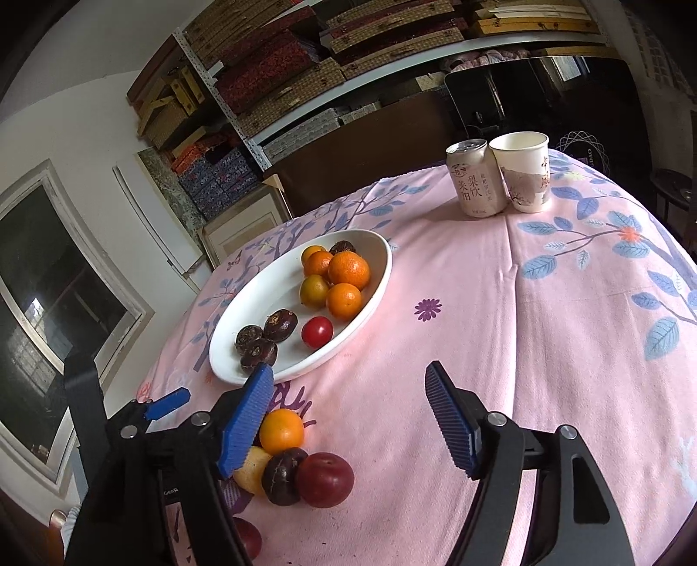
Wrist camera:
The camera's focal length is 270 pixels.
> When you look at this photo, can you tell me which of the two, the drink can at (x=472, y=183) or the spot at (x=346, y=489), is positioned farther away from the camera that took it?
drink can at (x=472, y=183)
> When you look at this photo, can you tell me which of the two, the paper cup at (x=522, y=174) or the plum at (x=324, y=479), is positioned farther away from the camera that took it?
paper cup
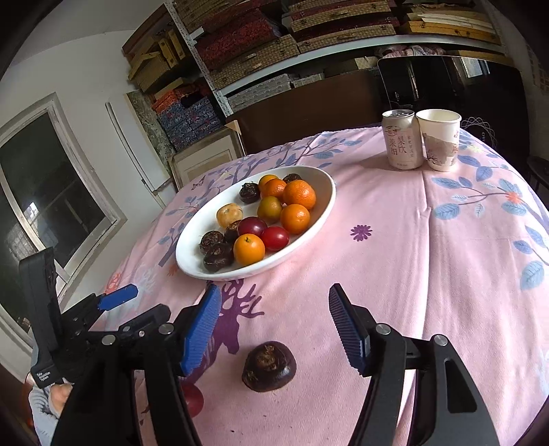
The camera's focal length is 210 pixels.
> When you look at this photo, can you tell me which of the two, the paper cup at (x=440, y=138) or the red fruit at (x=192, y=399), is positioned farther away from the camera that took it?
paper cup
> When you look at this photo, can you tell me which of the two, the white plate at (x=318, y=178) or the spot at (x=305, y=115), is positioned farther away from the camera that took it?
spot at (x=305, y=115)
